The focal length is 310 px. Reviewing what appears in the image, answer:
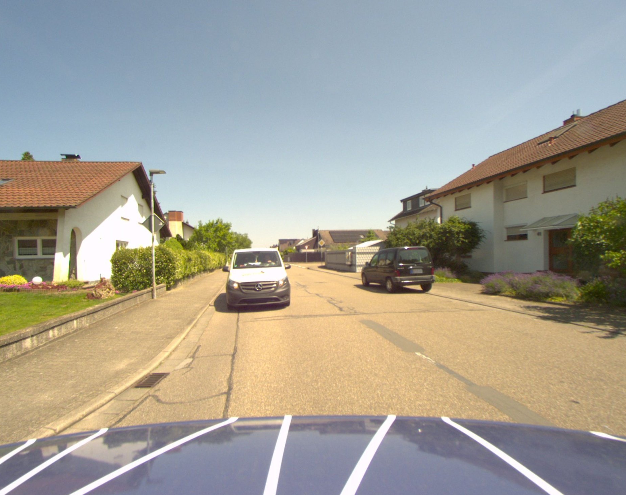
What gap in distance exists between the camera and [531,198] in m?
16.4

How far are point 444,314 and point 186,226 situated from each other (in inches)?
1923

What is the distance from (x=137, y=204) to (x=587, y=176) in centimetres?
2421

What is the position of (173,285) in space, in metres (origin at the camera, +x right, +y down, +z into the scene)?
(-6.60, 1.78, 13.82)

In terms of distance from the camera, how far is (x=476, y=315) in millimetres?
8500

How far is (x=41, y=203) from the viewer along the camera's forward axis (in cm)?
1164

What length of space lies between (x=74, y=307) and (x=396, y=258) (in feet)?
37.5

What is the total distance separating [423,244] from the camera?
60.6 feet

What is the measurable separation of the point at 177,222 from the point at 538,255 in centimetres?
4672

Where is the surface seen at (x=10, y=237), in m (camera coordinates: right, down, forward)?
(-13.53, -0.46, 12.60)

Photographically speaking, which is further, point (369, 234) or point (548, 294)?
point (369, 234)

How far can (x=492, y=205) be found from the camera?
59.0 ft

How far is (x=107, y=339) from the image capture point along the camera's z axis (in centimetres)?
595

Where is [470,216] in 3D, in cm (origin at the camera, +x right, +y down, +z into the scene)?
(943, -181, 1959)

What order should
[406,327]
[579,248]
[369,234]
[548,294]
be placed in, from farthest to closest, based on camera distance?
[369,234] → [579,248] → [548,294] → [406,327]

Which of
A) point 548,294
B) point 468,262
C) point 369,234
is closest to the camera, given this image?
point 548,294

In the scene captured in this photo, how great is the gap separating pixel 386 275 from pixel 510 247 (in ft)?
30.5

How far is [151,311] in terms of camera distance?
29.6ft

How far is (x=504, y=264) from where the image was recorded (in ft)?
58.6

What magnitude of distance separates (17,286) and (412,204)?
3602cm

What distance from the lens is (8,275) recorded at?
12554 mm

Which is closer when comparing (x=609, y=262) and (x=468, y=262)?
(x=609, y=262)
